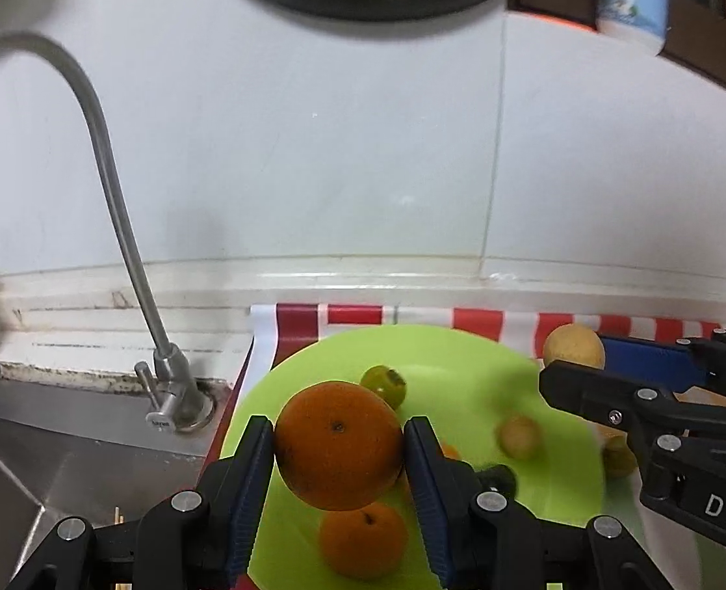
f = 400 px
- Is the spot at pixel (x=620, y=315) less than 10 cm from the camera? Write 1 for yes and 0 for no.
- 0
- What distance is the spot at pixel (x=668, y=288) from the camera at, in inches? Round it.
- 12 in.
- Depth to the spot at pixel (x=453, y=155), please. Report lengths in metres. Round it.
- 0.26 m.
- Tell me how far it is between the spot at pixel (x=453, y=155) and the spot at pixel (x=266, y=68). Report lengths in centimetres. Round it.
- 14 cm.
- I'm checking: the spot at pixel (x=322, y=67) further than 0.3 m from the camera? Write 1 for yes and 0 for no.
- 0
